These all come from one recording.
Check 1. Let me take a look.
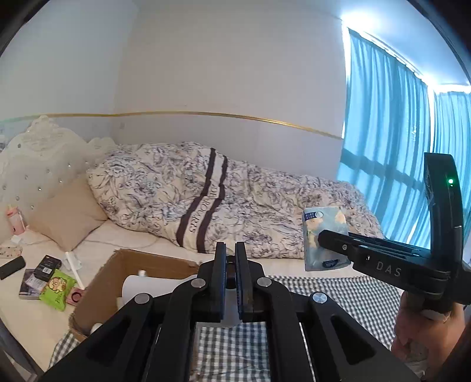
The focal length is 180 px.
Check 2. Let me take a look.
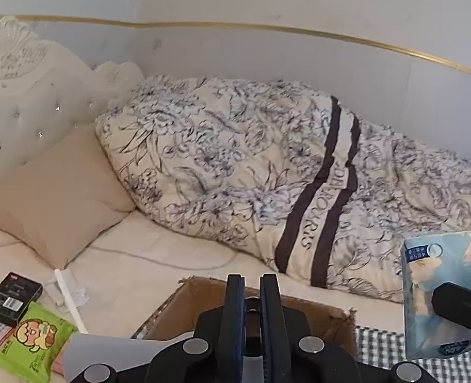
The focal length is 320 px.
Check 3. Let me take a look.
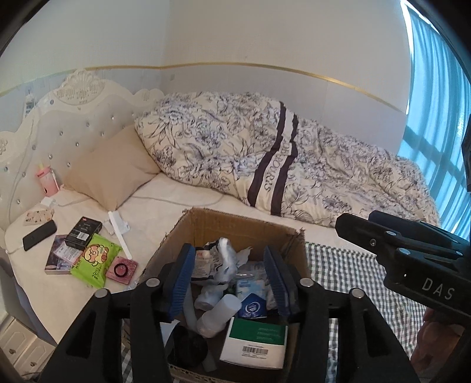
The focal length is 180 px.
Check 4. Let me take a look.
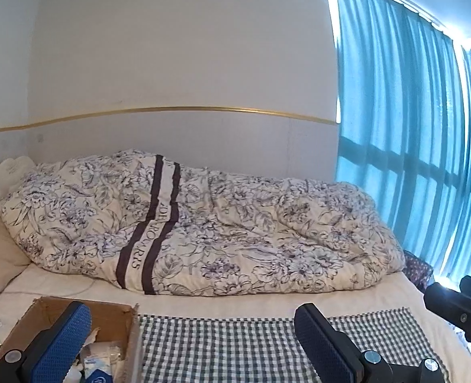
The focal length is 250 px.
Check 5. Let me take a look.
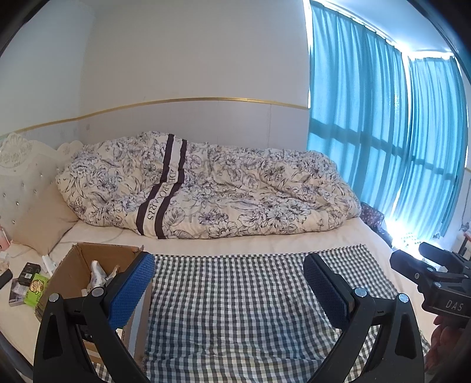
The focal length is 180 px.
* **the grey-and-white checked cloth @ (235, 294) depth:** 44.9 cm
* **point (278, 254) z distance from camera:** 59.4 cm
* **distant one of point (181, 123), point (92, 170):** point (181, 123)
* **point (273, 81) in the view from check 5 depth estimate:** 112.5 cm
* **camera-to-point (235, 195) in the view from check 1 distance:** 100.5 cm
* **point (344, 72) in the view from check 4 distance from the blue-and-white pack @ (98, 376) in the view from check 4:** 183.1 cm
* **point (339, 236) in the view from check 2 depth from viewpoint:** 68.9 cm
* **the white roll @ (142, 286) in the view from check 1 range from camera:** 9.6 cm
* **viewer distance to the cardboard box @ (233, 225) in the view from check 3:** 33.8 cm
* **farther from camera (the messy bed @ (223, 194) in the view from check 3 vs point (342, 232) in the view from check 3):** the messy bed @ (223, 194) in the view from check 3
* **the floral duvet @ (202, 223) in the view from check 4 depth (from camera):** 96.8 cm
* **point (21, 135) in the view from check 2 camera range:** 88.9 cm
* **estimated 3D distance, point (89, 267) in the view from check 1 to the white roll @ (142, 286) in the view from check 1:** 58.3 cm
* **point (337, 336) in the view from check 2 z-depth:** 36.2 cm
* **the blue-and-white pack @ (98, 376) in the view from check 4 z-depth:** 28.7 cm
